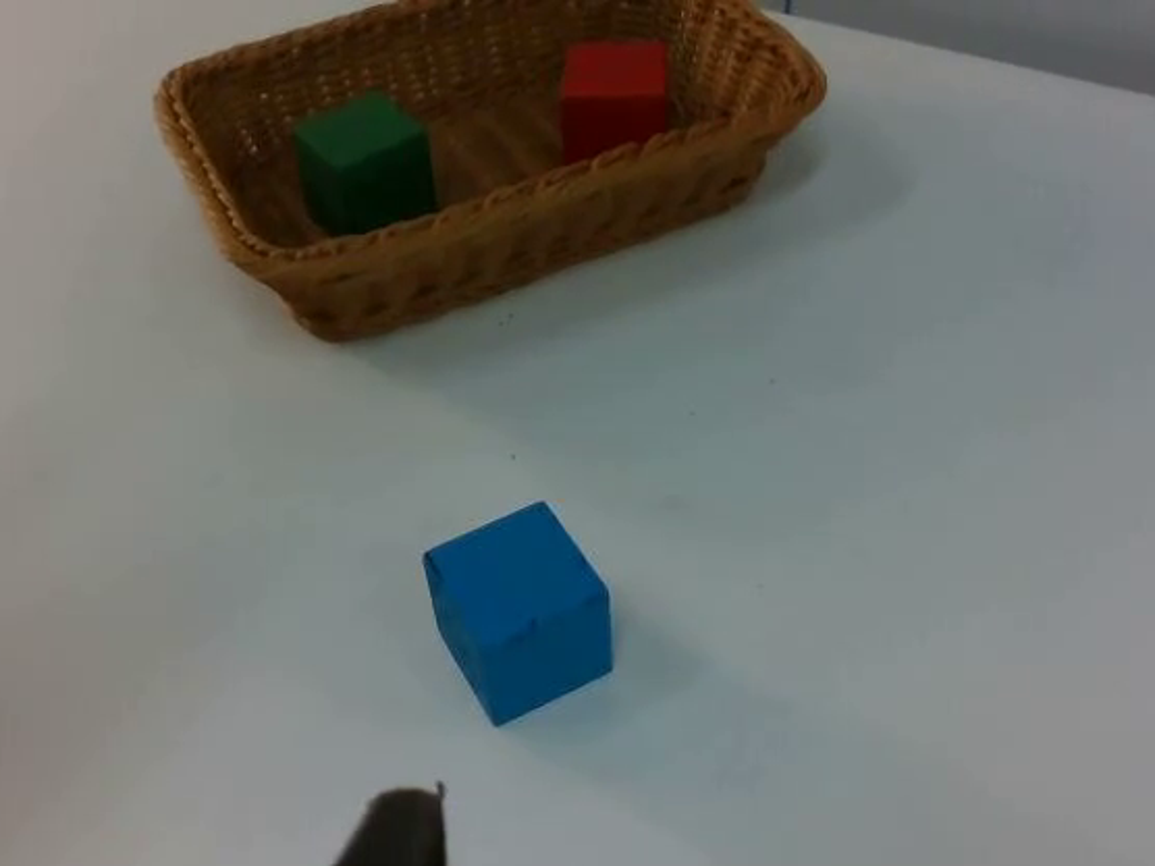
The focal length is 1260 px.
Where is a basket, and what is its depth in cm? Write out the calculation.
Pixel: (460, 258)
Edge pixels: (209, 222), (793, 36)
Apparent size = √((793 − 209)² + (222 − 36)²) = 613 px
Physical size ≈ 29.1 cm
Distance from the camera = focal length × physical size ÷ apparent size = 1260 × 29.1 ÷ 613 = 59.8 cm
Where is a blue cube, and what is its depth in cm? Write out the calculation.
Pixel: (520, 611)
Edge pixels: (482, 526), (564, 694)
Apparent size = √((564 − 482)² + (694 − 526)²) = 187 px
Physical size ≈ 6.7 cm
Distance from the camera = focal length × physical size ÷ apparent size = 1260 × 6.7 ÷ 187 = 45.1 cm
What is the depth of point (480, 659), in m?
0.419
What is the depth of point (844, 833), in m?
0.414
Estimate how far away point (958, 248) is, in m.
0.600
